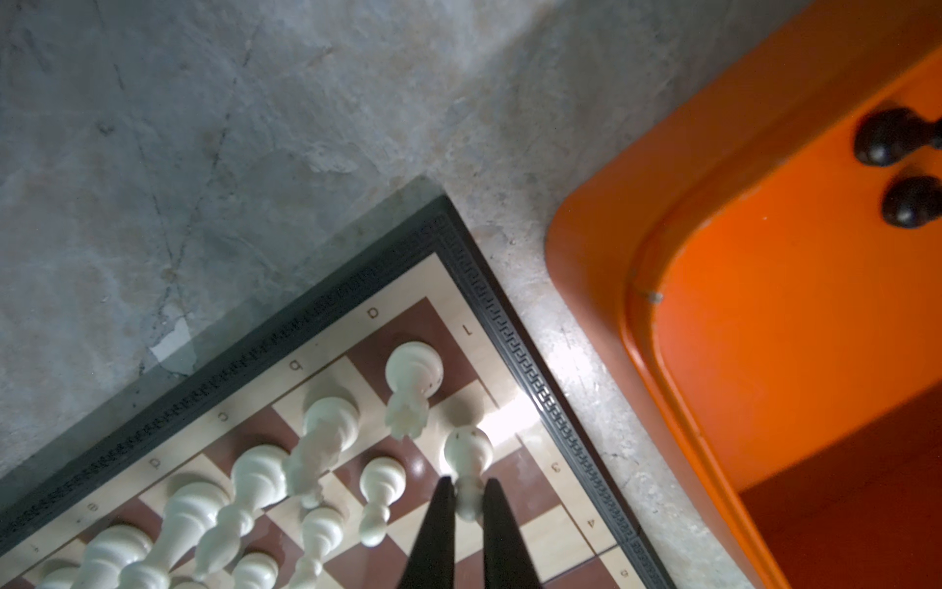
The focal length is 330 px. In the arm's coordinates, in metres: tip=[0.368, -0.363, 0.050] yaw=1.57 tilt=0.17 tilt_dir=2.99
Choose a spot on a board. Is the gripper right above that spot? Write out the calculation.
Board: at (374, 309)
Spot straight below the gripper: (459, 436)
Error right in the image ≈ -0.026 m
Error up in the image ≈ 0.044 m
Image right, in the arm's axes = (cos(yaw), sin(yaw)) = (cos(1.57), sin(1.57)) = (0.001, 1.000)
Image up, in the arm's axes = (-sin(yaw), cos(yaw)) = (-1.000, 0.001)
Move = error right × image right + error up × image up = -0.026 × (0.001, 1.000) + 0.044 × (-1.000, 0.001) = (-0.044, -0.026) m
New position = tip + move = (0.368, -0.363) + (-0.044, -0.026) = (0.324, -0.389) m
Length of the move = √((-0.044)² + (-0.026)²) = 0.051 m
Lined up (within 0.02 m)? 0.051 ≥ 0.02, so no
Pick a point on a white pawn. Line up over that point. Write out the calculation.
White pawn: at (384, 473)
Spot straight below the gripper: (459, 436)
Error right in the image ≈ -0.026 m
Error up in the image ≈ -0.010 m
Image right, in the arm's axes = (cos(yaw), sin(yaw)) = (cos(1.57), sin(1.57)) = (0.001, 1.000)
Image up, in the arm's axes = (-sin(yaw), cos(yaw)) = (-1.000, 0.001)
Move = error right × image right + error up × image up = -0.026 × (0.001, 1.000) + (-0.010) × (-1.000, 0.001) = (0.010, -0.026) m
New position = tip + move = (0.368, -0.363) + (0.010, -0.026) = (0.378, -0.389) m
Length of the move = √(0.010² + (-0.026)²) = 0.028 m
Lined up already (within 0.02 m)? 0.028 ≥ 0.02, so no
